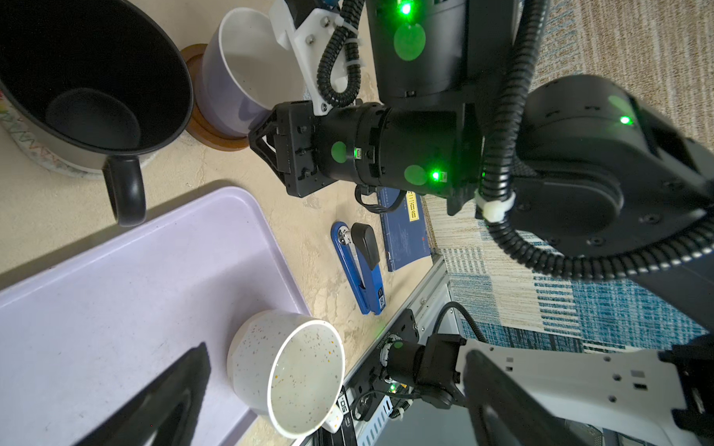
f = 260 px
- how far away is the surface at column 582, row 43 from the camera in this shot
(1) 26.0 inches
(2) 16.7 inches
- (2)
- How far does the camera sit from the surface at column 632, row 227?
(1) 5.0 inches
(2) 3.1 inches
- (1)
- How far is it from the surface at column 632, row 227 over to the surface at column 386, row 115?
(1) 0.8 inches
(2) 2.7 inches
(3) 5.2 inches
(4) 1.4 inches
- (3)
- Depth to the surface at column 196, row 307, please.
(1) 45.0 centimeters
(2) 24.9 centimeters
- (2)
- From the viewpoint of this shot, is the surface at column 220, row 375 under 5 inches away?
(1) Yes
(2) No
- (2)
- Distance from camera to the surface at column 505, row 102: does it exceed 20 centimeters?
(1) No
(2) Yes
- (1)
